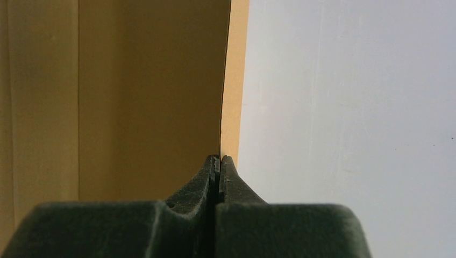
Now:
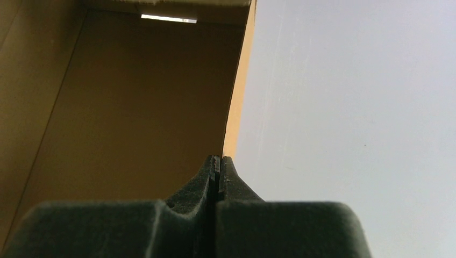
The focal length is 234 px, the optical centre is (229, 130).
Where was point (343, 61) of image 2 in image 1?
[408, 37]
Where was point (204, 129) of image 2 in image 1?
[200, 115]
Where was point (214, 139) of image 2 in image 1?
[210, 124]
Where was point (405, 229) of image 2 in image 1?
out of view
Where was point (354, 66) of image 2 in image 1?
[424, 42]
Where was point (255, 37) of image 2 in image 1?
[294, 30]
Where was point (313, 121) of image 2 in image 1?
[374, 115]
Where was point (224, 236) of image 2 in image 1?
on the gripper
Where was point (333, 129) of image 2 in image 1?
[402, 122]
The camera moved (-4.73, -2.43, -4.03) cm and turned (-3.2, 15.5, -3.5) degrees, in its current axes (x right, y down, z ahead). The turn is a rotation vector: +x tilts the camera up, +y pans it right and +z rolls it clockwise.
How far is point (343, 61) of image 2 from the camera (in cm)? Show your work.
In image 1: (408, 37)
Lens distortion: small
Corrected for the turn = (408, 37) rotated by (3.2, -15.5, 3.5) degrees = (330, 45)
Disparity in y = 45 - 61 = -16 px
Pixels from centre = 45 - 130 = -85 px
Depth = (focal length × move down - pixels from centre × move ahead) / disparity = (234 × (-2.43) - (-85) × (-4.03)) / (-16) = (-568.62 - 342.55) / (-16) = -911.17 / (-16) = 56.9 cm
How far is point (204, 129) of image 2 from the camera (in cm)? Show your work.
In image 1: (200, 115)
Lens distortion: small
Corrected for the turn = (200, 115) rotated by (3.2, -15.5, 3.5) degrees = (133, 96)
Disparity in x = 133 - 204 = -71 px
Pixels from centre = 133 - 229 = -96 px
Depth = (focal length × move right - pixels from centre × move ahead) / disparity = (234 × (-4.73) - (-96) × (-4.03)) / (-71) = (-1106.82 - 386.88) / (-71) = -1493.7 / (-71) = 21.0 cm
